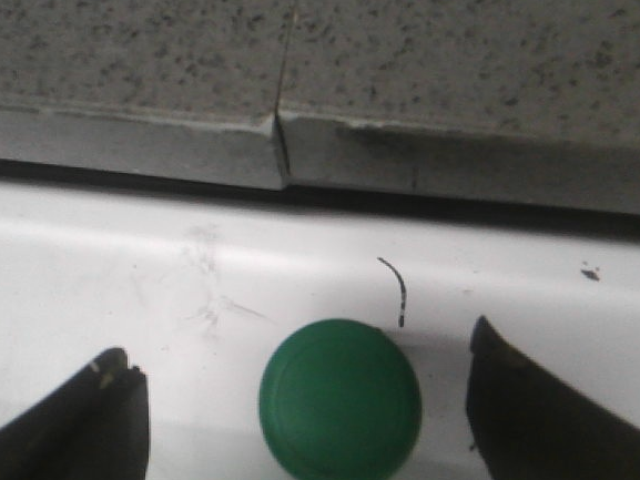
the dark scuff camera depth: 8.5 inches
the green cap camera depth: 5.1 inches
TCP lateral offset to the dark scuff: right: 1.6 inches
